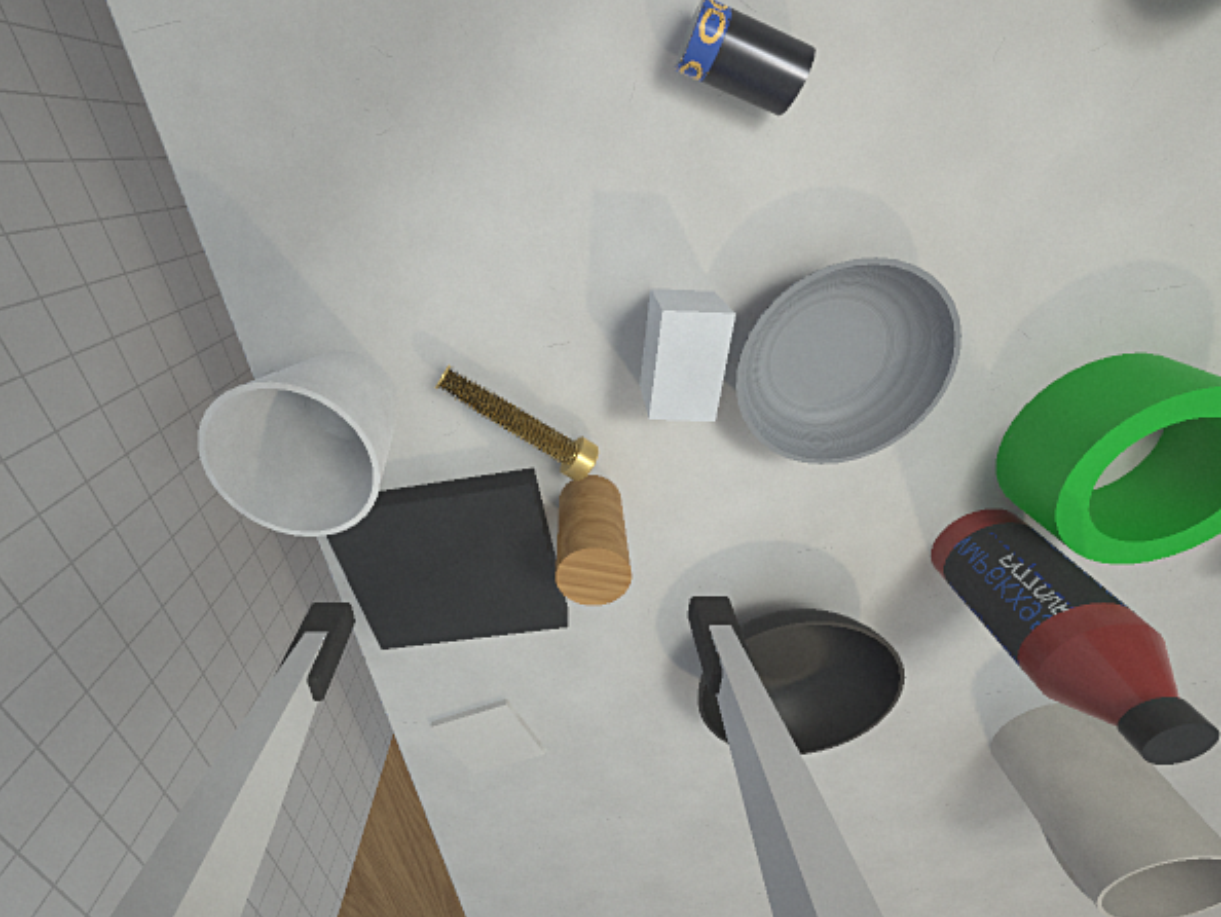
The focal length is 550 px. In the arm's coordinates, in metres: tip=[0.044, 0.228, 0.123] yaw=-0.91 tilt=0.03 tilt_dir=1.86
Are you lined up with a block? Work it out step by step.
Block: pixel (685, 354)
Spot straight below the gripper: (548, 365)
Offset right in the picture ~ 0.067 m
Offset up in the picture ~ 0.021 m
Picture right, in the arm's axes = (cos(yaw), sin(yaw)) = (cos(-0.91), sin(-0.91)) = (0.614, -0.790)
Picture up, in the arm's axes = (-sin(yaw), cos(yaw)) = (0.790, 0.614)
Move = offset right * picture right + offset up * picture up = 0.067 * (0.614, -0.790) + 0.021 * (0.790, 0.614) = (0.058, -0.040) m
Target = tip + move = (0.044, 0.228) + (0.058, -0.040) = (0.102, 0.188) m
Length of the move = sqrt(0.058**2 + (-0.040)**2) = 0.070 m
Lined up (within 0.02 m)? 0.070 >= 0.02, so no
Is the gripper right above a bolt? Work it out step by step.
Bolt: pixel (523, 424)
Spot straight below the gripper: (548, 365)
Offset right in the picture ~ -0.013 m
Offset up in the picture ~ -0.029 m
Picture right, in the arm's axes = (cos(yaw), sin(yaw)) = (cos(-0.91), sin(-0.91)) = (0.614, -0.790)
Picture up, in the arm's axes = (-sin(yaw), cos(yaw)) = (0.790, 0.614)
Move = offset right * picture right + offset up * picture up = -0.013 * (0.614, -0.790) + (-0.029) * (0.790, 0.614) = (-0.031, -0.008) m
Target = tip + move = (0.044, 0.228) + (-0.031, -0.008) = (0.013, 0.220) m
Length of the move = sqrt((-0.031)**2 + (-0.008)**2) = 0.032 m
Lined up (within 0.02 m)? 0.032 >= 0.02, so no
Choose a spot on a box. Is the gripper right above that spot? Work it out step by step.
Box: pixel (455, 562)
Spot straight below the gripper: (548, 365)
Offset right in the picture ~ -0.061 m
Offset up in the picture ~ -0.125 m
Picture right, in the arm's axes = (cos(yaw), sin(yaw)) = (cos(-0.91), sin(-0.91)) = (0.614, -0.790)
Picture up, in the arm's axes = (-sin(yaw), cos(yaw)) = (0.790, 0.614)
Move = offset right * picture right + offset up * picture up = -0.061 * (0.614, -0.790) + (-0.125) * (0.790, 0.614) = (-0.136, -0.029) m
Target = tip + move = (0.044, 0.228) + (-0.136, -0.029) = (-0.092, 0.199) m
Length of the move = sqrt((-0.136)**2 + (-0.029)**2) = 0.139 m
Lined up (within 0.02 m)? 0.139 >= 0.02, so no
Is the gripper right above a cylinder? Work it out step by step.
Cylinder: pixel (593, 543)
Spot straight below the gripper: (548, 365)
Offset right in the picture ~ 0.024 m
Offset up in the picture ~ -0.072 m
Picture right, in the arm's axes = (cos(yaw), sin(yaw)) = (cos(-0.91), sin(-0.91)) = (0.614, -0.790)
Picture up, in the arm's axes = (-sin(yaw), cos(yaw)) = (0.790, 0.614)
Move = offset right * picture right + offset up * picture up = 0.024 * (0.614, -0.790) + (-0.072) * (0.790, 0.614) = (-0.042, -0.063) m
Target = tip + move = (0.044, 0.228) + (-0.042, -0.063) = (0.002, 0.165) m
Length of the move = sqrt((-0.042)**2 + (-0.063)**2) = 0.076 m
Lined up (within 0.02 m)? 0.076 >= 0.02, so no
